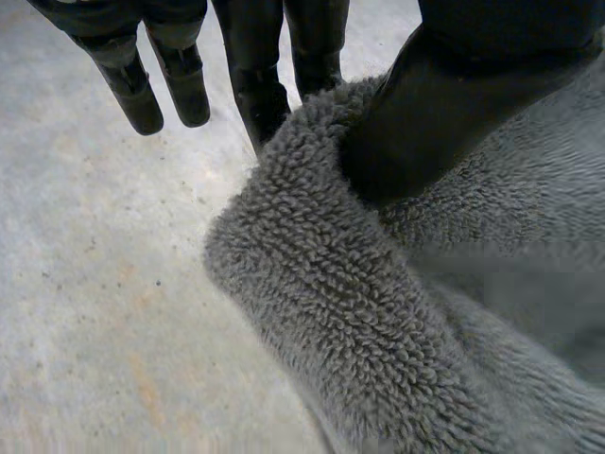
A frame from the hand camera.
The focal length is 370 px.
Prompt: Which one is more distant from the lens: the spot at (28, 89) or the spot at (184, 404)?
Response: The spot at (28, 89) is deeper.

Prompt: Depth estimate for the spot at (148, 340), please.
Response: About 0.555 m from the camera.

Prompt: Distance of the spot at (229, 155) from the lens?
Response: It's roughly 0.733 m from the lens.

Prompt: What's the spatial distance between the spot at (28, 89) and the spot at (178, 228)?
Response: Around 0.500 m, point to point.

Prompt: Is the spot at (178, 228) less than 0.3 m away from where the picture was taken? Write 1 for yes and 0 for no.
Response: 0

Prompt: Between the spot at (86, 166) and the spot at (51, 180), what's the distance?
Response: Around 0.064 m, point to point.

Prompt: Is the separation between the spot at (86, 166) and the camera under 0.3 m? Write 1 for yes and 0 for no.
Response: 0

